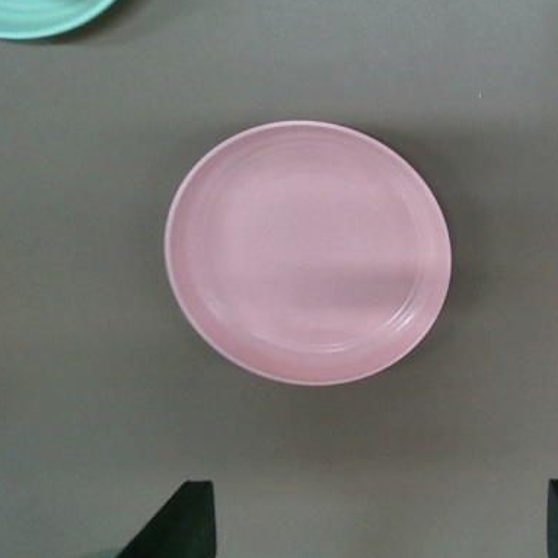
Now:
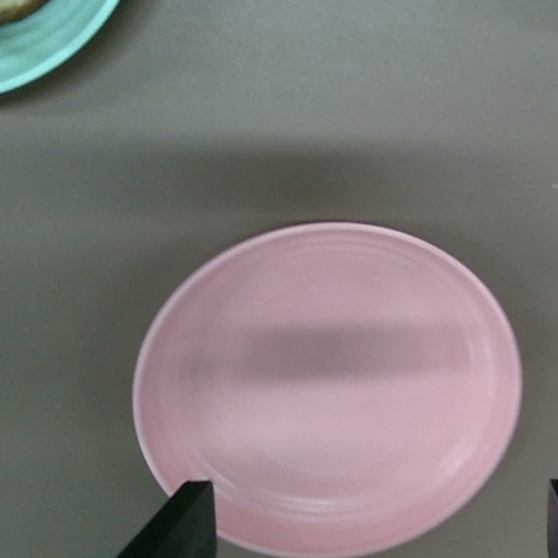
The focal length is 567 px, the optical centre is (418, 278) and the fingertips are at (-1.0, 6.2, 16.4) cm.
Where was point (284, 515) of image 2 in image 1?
[283, 353]
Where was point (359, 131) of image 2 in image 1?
[321, 52]
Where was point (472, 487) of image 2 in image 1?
[421, 336]
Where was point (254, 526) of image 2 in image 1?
[260, 359]
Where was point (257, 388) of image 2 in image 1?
[255, 254]
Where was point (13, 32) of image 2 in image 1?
out of view
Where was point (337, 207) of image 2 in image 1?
[307, 109]
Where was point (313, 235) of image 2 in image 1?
[286, 130]
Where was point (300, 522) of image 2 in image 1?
[295, 359]
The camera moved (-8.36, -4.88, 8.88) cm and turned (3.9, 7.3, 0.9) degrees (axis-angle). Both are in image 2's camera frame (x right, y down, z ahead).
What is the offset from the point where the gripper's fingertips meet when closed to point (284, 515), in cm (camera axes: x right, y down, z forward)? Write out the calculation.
In image 1: (283, 353)
Lens distortion: small
With the camera's turn undone = (283, 353) rotated by (-3.9, -7.3, -0.9) degrees = (203, 399)
Disparity in y = 399 - 515 = -116 px
Pixels from centre = 399 - 278 = 121 px
Depth = (focal length · move down - pixels from centre · move ahead) / disparity = (567 · (-4.88) - 121 · 8.88) / (-116) = (-2766.96 - 1074.48) / (-116) = -3841.44 / (-116) = 33.1 cm
Right of the camera = (x - centre x) · depth / focal length = (284 - 418) · 33.1 / 567 = -7.8 cm
Down from the camera = (y - centre y) · depth / focal length = (515 - 278) · 33.1 / 567 = 13.8 cm
From the fingertips = (right, down, depth) - fingertips = (-7.8, 13.8, 33.1) - (-1.0, 6.2, 16.4) = (-6.8, 7.6, 16.7) cm
Between the fingers? no
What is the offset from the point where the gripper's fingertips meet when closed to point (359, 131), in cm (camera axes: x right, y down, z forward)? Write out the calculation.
In image 1: (321, 52)
Lens distortion: small
With the camera's turn undone = (321, 52) rotated by (-3.9, -7.3, -0.9) degrees = (245, 92)
Disparity in x = 245 - 359 = -114 px
Pixels from centre = 245 - 418 = -173 px
Depth = (focal length · move right - pixels from centre · move ahead) / disparity = (567 · (-8.36) - (-173) · 8.88) / (-114) = (-4740.12 - (-1536.24)) / (-114) = -3203.88 / (-114) = 28.1 cm
Right of the camera = (x - centre x) · depth / focal length = (359 - 418) · 28.1 / 567 = -2.9 cm
Down from the camera = (y - centre y) · depth / focal length = (131 - 278) · 28.1 / 567 = -7.3 cm
From the fingertips = (right, down, depth) - fingertips = (-2.9, -7.3, 28.1) - (-1.0, 6.2, 16.4) = (-1.9, -13.5, 11.7) cm
Between the fingers? no
